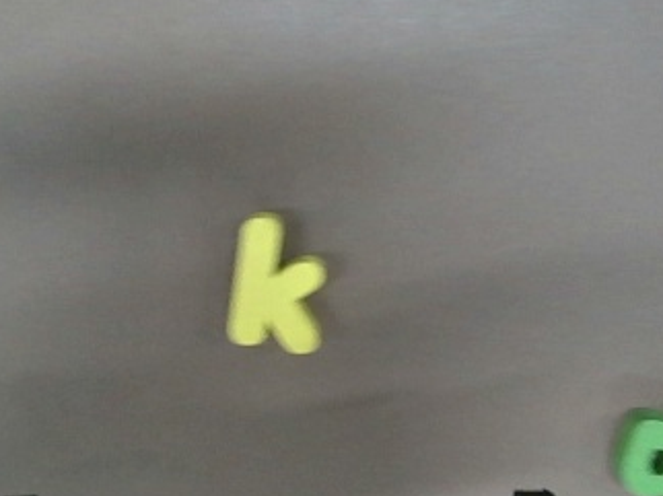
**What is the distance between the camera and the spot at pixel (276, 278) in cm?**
19.9 centimeters

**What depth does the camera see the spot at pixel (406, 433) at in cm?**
21.7 centimeters

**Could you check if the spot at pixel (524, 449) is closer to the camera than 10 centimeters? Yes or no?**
no

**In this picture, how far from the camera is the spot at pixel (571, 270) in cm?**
20.6 centimeters

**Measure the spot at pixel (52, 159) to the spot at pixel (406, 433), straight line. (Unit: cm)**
11.7 centimeters

